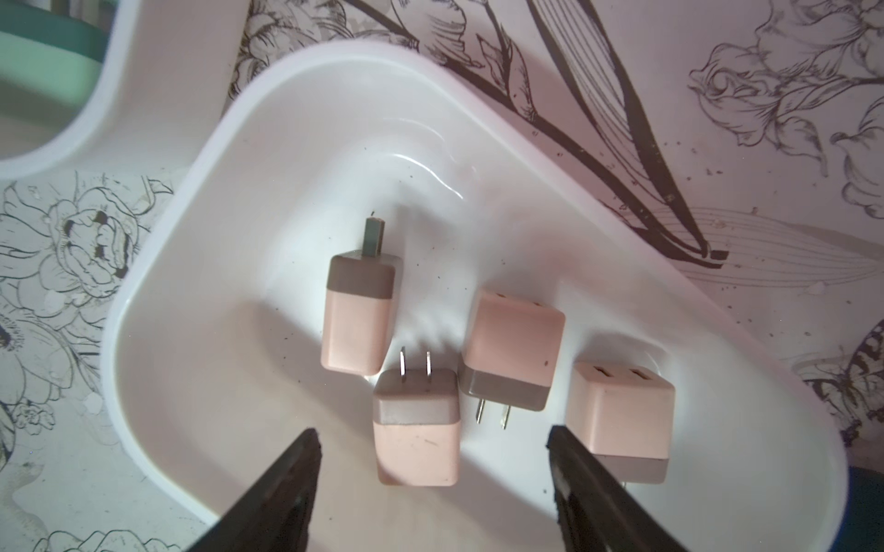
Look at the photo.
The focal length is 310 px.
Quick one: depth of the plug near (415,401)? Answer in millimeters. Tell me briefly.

143 mm from the camera.

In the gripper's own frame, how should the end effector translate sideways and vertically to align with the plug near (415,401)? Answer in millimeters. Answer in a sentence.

Move 10 mm to the left and 26 mm down.

